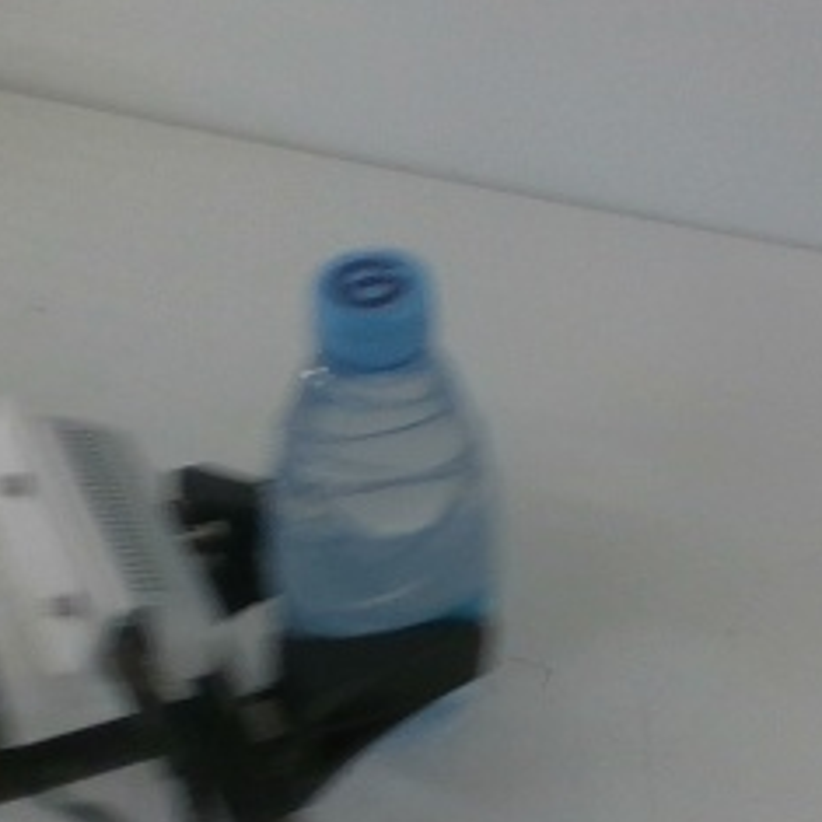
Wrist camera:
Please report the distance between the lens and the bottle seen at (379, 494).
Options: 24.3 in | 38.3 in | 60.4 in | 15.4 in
15.4 in
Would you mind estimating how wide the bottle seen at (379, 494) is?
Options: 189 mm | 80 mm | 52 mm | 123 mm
52 mm
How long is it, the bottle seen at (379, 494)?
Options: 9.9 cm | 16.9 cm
9.9 cm
